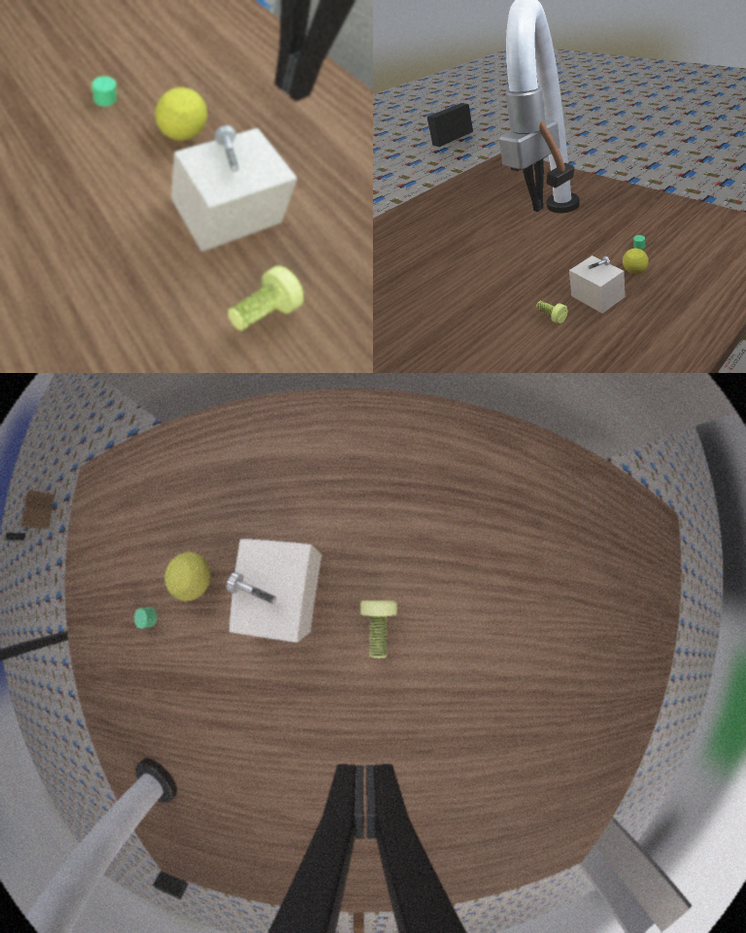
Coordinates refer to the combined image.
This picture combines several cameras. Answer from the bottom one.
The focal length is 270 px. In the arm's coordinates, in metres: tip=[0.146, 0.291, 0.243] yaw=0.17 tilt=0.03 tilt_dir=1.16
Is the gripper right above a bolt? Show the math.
Bolt: pixel (378, 624)
Where the gripper would land: (362, 641)
Error right in the image: about 0.017 m
Error up in the image: about 0.023 m
Image right, in the arm's axes = (cos(yaw), sin(yaw)) = (cos(0.17), sin(0.17)) = (0.986, 0.169)
Image up, in the arm's axes = (-sin(yaw), cos(yaw)) = (-0.169, 0.986)
Move = error right * image right + error up * image up = 0.017 * (0.986, 0.169) + 0.023 * (-0.169, 0.986) = (0.013, 0.026) m
Goal = tip + move = (0.146, 0.291) + (0.013, 0.026) = (0.159, 0.317) m
Length of the move = sqrt(0.013^2 + 0.026^2) = 0.029 m
Lined up (within 0.02 m)? 0.029 >= 0.02, so no
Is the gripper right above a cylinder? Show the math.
Cylinder: pixel (146, 617)
Where the gripper would land: (362, 641)
Error right in the image: about -0.283 m
Error up in the image: about 0.041 m
Image right, in the arm's axes = (cos(yaw), sin(yaw)) = (cos(0.17), sin(0.17)) = (0.986, 0.169)
Image up, in the arm's axes = (-sin(yaw), cos(yaw)) = (-0.169, 0.986)
Move = error right * image right + error up * image up = -0.283 * (0.986, 0.169) + 0.041 * (-0.169, 0.986) = (-0.286, -0.007) m
Goal = tip + move = (0.146, 0.291) + (-0.286, -0.007) = (-0.140, 0.284) m
Length of the move = sqrt((-0.286)^2 + (-0.007)^2) = 0.286 m
Lined up (within 0.02 m)? 0.286 >= 0.02, so no
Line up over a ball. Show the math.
Ball: pixel (187, 576)
Where the gripper would land: (362, 641)
Error right in the image: about -0.185 m
Error up in the image: about 0.082 m
Image right, in the arm's axes = (cos(yaw), sin(yaw)) = (cos(0.17), sin(0.17)) = (0.986, 0.169)
Image up, in the arm's axes = (-sin(yaw), cos(yaw)) = (-0.169, 0.986)
Move = error right * image right + error up * image up = -0.185 * (0.986, 0.169) + 0.082 * (-0.169, 0.986) = (-0.196, 0.050) m
Goal = tip + move = (0.146, 0.291) + (-0.196, 0.050) = (-0.050, 0.341) m
Length of the move = sqrt((-0.196)^2 + 0.050^2) = 0.202 m
Lined up to begin with (within 0.02 m)? 0.202 >= 0.02, so no
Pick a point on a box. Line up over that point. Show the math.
Box: pixel (281, 581)
Where the gripper would land: (362, 641)
Error right in the image: about -0.072 m
Error up in the image: about 0.068 m
Image right, in the arm's axes = (cos(yaw), sin(yaw)) = (cos(0.17), sin(0.17)) = (0.986, 0.169)
Image up, in the arm's axes = (-sin(yaw), cos(yaw)) = (-0.169, 0.986)
Move = error right * image right + error up * image up = -0.072 * (0.986, 0.169) + 0.068 * (-0.169, 0.986) = (-0.082, 0.055) m
Goal = tip + move = (0.146, 0.291) + (-0.082, 0.055) = (0.064, 0.346) m
Length of the move = sqrt((-0.082)^2 + 0.055^2) = 0.099 m
Lined up to begin with (within 0.02 m)? 0.099 >= 0.02, so no
